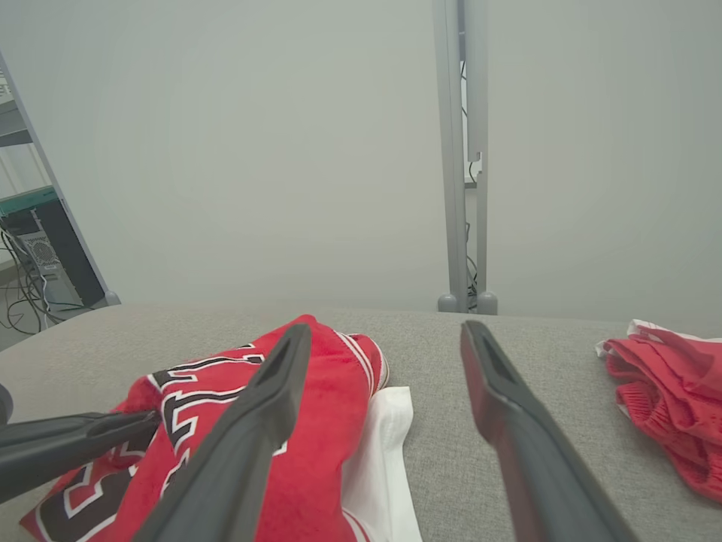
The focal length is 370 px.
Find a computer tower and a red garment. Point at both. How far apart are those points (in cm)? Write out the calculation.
Computer tower: pixel (37, 224), depth ≈ 118.7 cm
Red garment: pixel (191, 390), depth ≈ 18.7 cm
Difference in the image plane ≈ 105.1 cm
Depth difference = 118.7 - 18.7 = 100.0 cm
Distance = √(difference in the image plane² + depth difference²) = √(105.1² + 100.0²) = 145.1 cm
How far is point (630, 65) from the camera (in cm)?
51.6
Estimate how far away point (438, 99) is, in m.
0.611
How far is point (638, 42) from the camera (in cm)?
50.2
